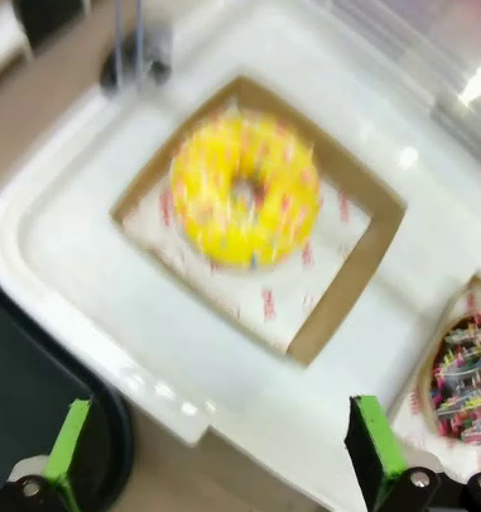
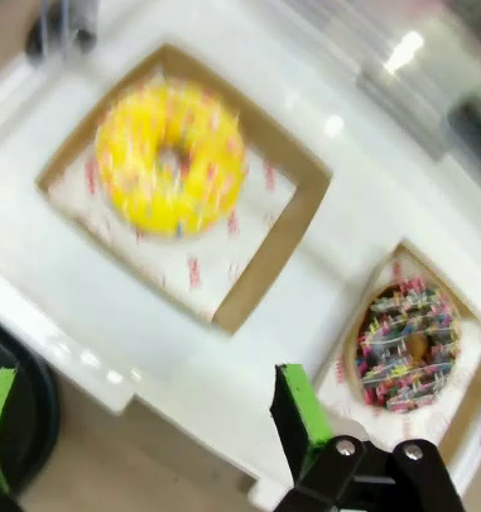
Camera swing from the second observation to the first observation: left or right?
left
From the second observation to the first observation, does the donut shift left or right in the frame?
right
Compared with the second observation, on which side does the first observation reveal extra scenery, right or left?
left
